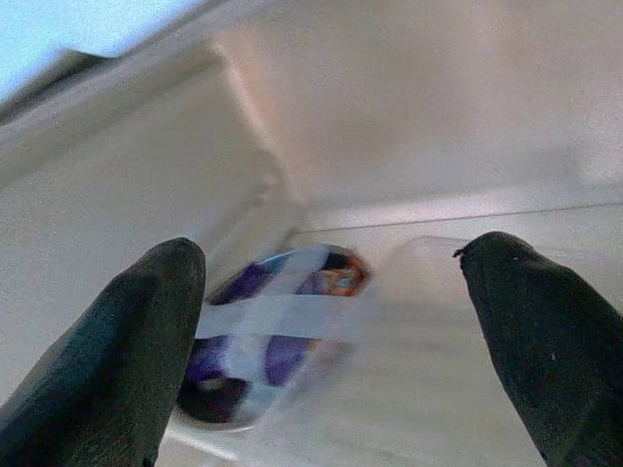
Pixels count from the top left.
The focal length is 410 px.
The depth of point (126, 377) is 6.2 cm.
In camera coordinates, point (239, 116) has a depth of 37.1 cm.
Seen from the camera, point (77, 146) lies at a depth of 26.5 cm.
